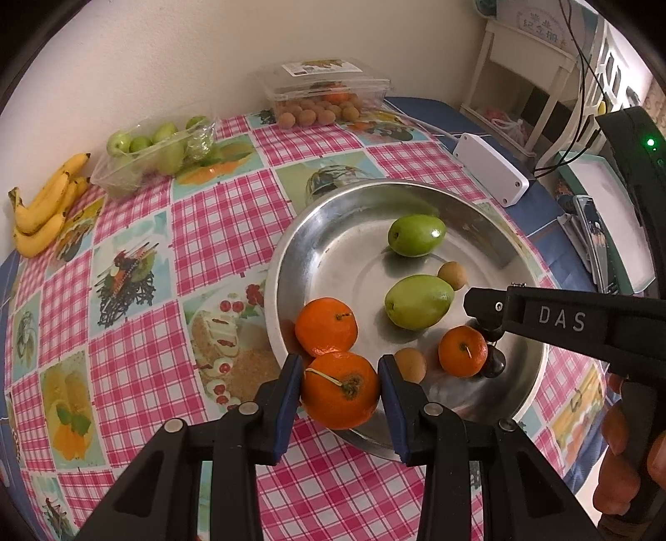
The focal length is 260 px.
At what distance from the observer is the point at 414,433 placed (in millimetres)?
65

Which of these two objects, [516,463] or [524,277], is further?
[524,277]

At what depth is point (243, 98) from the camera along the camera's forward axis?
306 mm

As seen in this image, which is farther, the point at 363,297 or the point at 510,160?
the point at 510,160

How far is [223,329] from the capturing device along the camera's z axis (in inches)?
6.94

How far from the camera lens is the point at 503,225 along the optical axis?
0.25 m

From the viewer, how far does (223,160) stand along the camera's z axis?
0.26 metres

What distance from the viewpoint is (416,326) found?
0.540ft

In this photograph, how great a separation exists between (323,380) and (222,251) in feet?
0.54

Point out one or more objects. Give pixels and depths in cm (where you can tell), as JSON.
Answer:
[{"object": "steel bowl", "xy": [316, 233], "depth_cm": 19.6}, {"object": "white box", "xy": [491, 169], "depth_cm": 25.9}, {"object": "tangerine", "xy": [340, 94], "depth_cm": 26.5}, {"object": "wall stand bananas", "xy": [44, 208]}]

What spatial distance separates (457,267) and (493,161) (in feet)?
0.63

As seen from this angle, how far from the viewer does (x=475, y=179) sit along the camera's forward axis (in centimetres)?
28.8

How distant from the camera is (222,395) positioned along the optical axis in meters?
0.15

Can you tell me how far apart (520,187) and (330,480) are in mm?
355

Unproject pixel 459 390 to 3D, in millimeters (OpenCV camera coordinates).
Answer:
(91, 73, 166)

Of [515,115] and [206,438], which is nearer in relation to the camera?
[206,438]

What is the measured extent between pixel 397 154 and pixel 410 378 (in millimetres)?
269

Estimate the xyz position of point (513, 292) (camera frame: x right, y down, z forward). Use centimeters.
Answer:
(6.6, 0.0, 7.9)
